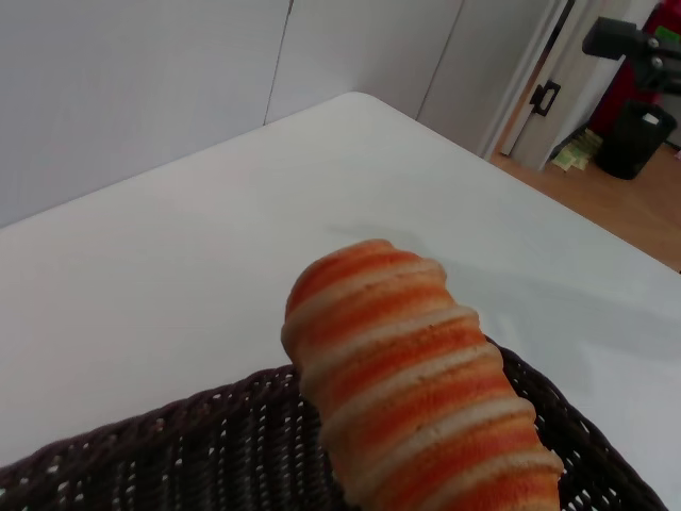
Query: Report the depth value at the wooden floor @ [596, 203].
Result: Looks like 228.1 centimetres.
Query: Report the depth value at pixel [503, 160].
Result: Looks like 235.3 centimetres.
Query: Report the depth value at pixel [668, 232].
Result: Looks like 224.8 centimetres.
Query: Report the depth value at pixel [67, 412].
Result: Looks like 37.1 centimetres.
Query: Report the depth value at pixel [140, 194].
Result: Looks like 53.3 centimetres.
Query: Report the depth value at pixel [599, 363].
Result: Looks like 52.2 centimetres.
